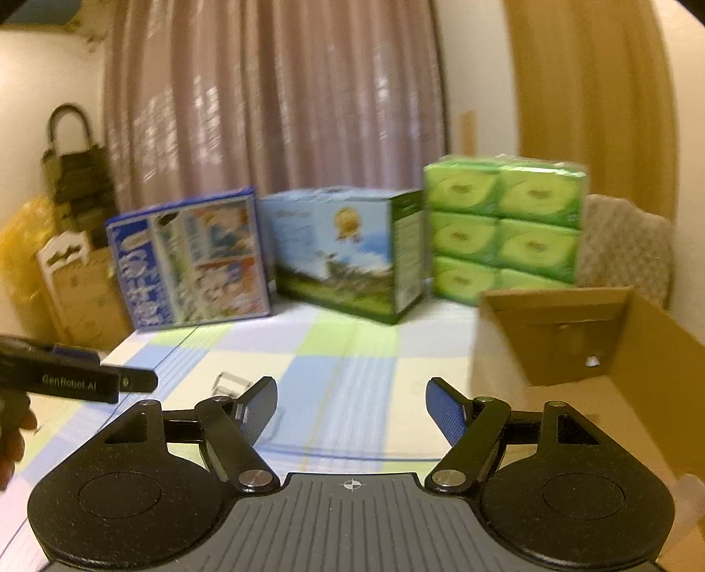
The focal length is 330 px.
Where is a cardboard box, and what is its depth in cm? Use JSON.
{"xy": [348, 249], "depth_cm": 50.4}
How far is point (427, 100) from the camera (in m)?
1.194
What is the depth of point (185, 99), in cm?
125.6
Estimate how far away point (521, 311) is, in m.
0.312
